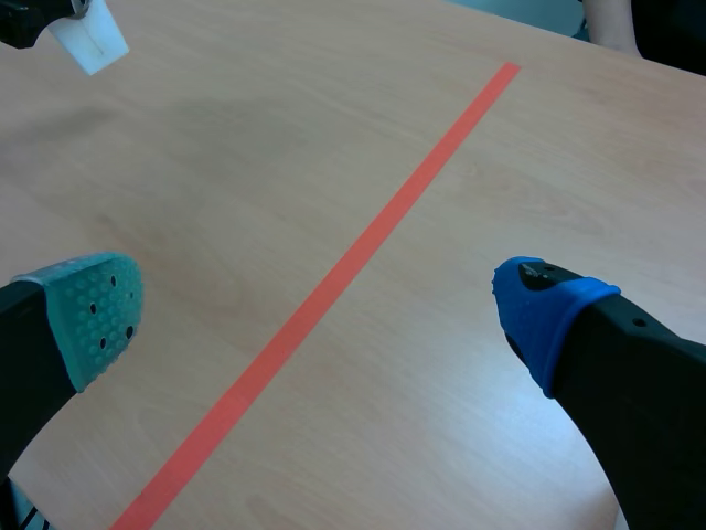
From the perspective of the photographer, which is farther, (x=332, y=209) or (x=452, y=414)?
(x=332, y=209)

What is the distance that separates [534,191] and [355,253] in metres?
0.182

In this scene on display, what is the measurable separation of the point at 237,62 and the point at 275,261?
29.9 cm

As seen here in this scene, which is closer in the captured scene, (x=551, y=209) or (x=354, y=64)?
(x=551, y=209)

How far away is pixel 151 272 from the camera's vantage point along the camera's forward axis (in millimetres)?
362

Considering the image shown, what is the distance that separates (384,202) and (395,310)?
110 mm

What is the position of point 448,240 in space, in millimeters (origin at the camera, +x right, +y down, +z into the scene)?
(77, -20, 377)

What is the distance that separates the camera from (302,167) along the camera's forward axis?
1.398 feet

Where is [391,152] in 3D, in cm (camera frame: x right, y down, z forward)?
(3.1, -11.0, 43.5)

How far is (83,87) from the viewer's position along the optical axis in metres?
0.506

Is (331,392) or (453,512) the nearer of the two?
(453,512)

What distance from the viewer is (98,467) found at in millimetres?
281

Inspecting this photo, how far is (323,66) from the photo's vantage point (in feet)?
1.692

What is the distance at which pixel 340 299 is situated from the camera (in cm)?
34.6

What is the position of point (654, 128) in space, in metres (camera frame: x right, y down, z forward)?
(0.312, -0.142, 0.451)

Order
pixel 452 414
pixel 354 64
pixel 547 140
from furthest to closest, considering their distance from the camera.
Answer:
pixel 354 64, pixel 547 140, pixel 452 414

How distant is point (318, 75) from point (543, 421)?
42.9cm

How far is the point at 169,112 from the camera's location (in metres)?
0.476

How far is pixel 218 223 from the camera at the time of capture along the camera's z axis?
15.32 inches

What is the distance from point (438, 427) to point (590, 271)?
187mm

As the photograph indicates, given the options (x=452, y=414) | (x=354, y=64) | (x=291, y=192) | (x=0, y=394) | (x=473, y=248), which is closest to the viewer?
(x=0, y=394)

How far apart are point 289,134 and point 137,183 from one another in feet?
0.519

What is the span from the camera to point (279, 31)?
558 mm
